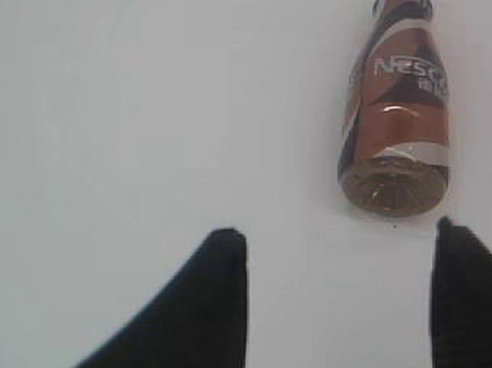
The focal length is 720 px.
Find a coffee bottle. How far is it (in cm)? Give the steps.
Location: (394, 136)
Opposite edges: (349, 90), (447, 90)
Span in the image = 447 − 349 = 98 px
Actual span ≈ 5.3 cm
Distance from the camera = focal length × actual span / span in the image = 720 × 5.3 / 98 = 38.9 cm
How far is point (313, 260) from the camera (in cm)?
37.8
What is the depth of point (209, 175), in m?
0.409
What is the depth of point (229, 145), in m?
0.422
